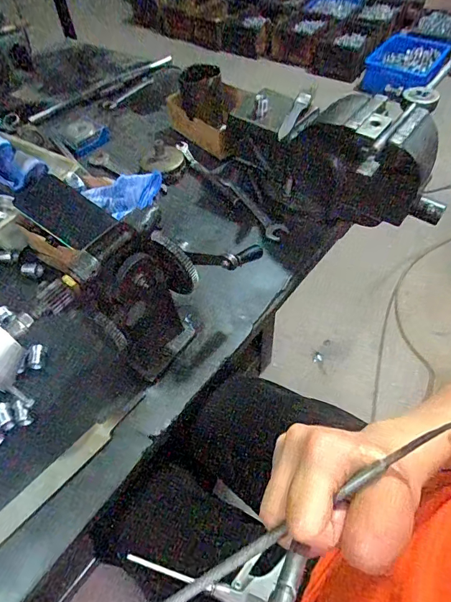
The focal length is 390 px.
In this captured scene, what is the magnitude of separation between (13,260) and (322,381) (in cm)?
80.5

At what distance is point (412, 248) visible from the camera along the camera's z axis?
1.389 meters

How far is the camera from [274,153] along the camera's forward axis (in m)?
0.570

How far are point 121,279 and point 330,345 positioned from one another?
889 mm

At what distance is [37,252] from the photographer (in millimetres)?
564

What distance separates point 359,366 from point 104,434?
2.865 feet

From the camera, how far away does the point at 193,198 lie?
632 mm

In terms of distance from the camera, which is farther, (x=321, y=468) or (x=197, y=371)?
(x=197, y=371)

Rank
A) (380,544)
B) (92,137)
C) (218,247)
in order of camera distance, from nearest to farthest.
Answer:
(380,544)
(218,247)
(92,137)

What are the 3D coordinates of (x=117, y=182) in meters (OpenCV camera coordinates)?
(-0.158, -0.174, 0.567)

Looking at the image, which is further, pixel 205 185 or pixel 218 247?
pixel 205 185

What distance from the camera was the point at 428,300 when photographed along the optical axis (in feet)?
3.951

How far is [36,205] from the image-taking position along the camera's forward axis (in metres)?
0.557

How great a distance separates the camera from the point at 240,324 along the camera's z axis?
49.5 centimetres

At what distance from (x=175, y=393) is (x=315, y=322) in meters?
0.813

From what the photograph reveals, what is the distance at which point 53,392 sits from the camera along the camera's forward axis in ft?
1.398

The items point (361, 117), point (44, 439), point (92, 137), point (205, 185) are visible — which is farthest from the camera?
point (92, 137)

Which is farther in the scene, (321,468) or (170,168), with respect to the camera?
(170,168)

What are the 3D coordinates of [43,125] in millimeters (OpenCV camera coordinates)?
(-351, -339, 745)

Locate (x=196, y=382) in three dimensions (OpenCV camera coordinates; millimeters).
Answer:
(-33, 93, 444)

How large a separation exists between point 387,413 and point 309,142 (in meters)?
0.760

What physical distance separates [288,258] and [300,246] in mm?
26

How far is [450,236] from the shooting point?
142.6cm
